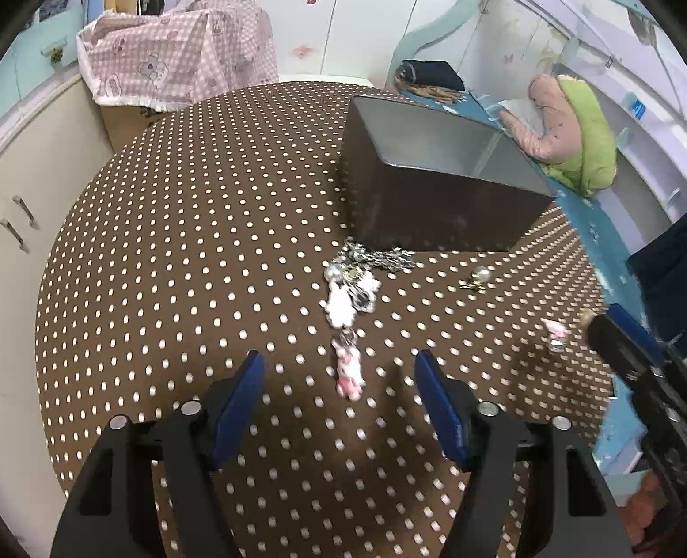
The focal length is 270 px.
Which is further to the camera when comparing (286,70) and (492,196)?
(286,70)

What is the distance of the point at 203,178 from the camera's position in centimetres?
19.4

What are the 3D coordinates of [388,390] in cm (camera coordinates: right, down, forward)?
(2.4, 5.8, 13.4)

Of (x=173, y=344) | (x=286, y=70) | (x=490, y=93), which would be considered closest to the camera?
(x=173, y=344)

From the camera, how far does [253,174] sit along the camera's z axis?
8.02 inches

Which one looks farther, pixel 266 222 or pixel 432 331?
pixel 266 222

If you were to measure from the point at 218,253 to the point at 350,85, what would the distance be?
358 mm

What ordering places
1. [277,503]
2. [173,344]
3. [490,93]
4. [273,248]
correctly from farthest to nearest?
[490,93]
[273,248]
[173,344]
[277,503]

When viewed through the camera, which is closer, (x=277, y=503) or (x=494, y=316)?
(x=277, y=503)

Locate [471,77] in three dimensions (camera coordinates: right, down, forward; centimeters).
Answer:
(80.7, -127.6, 123.8)

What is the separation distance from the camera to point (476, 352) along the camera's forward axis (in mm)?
153

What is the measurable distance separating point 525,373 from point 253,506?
185 mm

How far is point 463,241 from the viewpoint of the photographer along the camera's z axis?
0.600ft

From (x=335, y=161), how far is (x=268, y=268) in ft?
0.414

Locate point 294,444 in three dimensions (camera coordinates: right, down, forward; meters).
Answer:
(-0.023, 0.079, 0.113)

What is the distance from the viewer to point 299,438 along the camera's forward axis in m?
0.115

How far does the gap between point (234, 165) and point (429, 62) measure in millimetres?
1481

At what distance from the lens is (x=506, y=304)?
17.7cm

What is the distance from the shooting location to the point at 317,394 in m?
0.128

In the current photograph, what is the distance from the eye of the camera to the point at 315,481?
104mm

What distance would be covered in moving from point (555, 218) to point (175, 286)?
0.397m

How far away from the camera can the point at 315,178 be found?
0.211 metres

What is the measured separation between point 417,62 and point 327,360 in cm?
155.1
